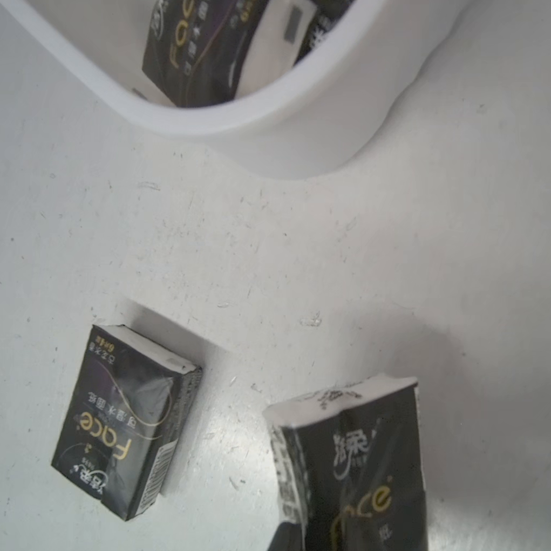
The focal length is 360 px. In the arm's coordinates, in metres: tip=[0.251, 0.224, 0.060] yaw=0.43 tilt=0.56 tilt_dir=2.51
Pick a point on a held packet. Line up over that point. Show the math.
Held packet: at (366, 463)
Where the gripper would land: (338, 464)
Error right in the image ≈ 0.015 m
Error up in the image ≈ 0.018 m
Image right, in the arm's axes = (cos(yaw), sin(yaw)) = (cos(0.43), sin(0.43)) = (0.909, 0.417)
Image up, in the arm's axes = (-sin(yaw), cos(yaw)) = (-0.417, 0.909)
Move = error right × image right + error up × image up = 0.015 × (0.909, 0.417) + 0.018 × (-0.417, 0.909) = (0.006, 0.023) m
Goal = tip + move = (0.251, 0.224) + (0.006, 0.023) = (0.257, 0.247) m
Distance to move = √(0.006² + 0.023²) = 0.024 m
Lined up before moving (within 0.02 m)? 0.024 ≥ 0.02, so no
